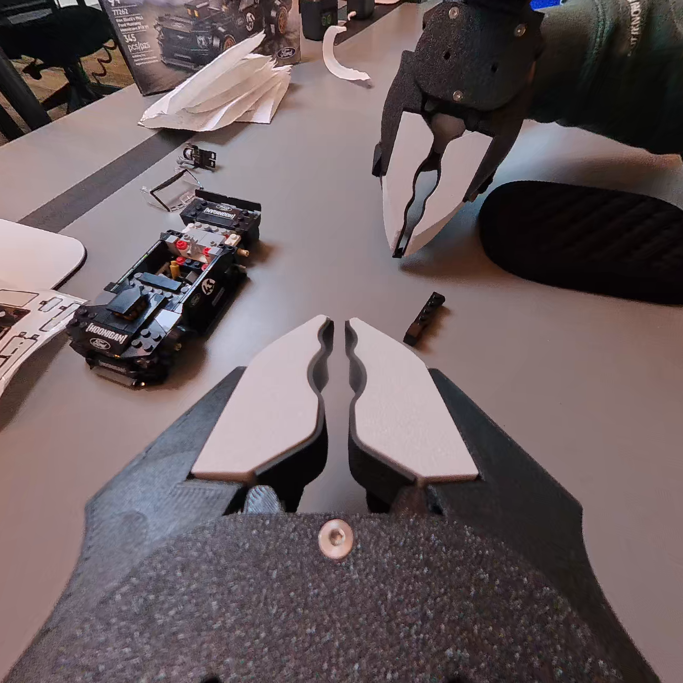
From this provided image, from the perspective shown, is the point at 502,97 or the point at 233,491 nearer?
the point at 233,491

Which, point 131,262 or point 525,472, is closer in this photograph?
point 525,472

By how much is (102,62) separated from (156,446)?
314.2cm

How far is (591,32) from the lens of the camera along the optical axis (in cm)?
20.5

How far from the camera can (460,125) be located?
0.208 m

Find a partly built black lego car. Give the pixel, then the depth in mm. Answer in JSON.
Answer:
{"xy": [166, 288], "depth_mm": 202}

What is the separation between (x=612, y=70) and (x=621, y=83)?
1.4cm

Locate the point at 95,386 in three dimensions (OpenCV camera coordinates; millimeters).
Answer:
(-164, 30, 192)

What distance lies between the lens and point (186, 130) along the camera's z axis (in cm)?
37.5

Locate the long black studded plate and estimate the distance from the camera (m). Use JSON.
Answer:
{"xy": [425, 318], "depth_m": 0.209}

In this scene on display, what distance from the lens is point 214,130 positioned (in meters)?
0.374

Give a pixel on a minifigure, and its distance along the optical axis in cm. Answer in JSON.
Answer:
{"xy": [199, 157], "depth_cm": 32.2}

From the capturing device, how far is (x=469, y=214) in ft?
0.949

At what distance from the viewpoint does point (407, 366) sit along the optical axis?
96 mm

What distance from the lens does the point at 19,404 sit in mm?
184

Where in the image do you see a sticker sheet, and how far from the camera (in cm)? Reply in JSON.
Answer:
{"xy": [22, 325], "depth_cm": 20.1}

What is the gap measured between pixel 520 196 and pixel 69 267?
0.408 metres

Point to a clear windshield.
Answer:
(170, 190)

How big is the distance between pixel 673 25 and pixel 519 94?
134mm

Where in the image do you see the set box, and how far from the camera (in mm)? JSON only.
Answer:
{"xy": [207, 37], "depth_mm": 410}

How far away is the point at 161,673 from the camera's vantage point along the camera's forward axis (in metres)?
0.036

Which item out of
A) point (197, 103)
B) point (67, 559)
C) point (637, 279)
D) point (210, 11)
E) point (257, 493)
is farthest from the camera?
point (210, 11)

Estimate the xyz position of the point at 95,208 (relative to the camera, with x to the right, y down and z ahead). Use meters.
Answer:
(-0.248, -0.133, 0.288)
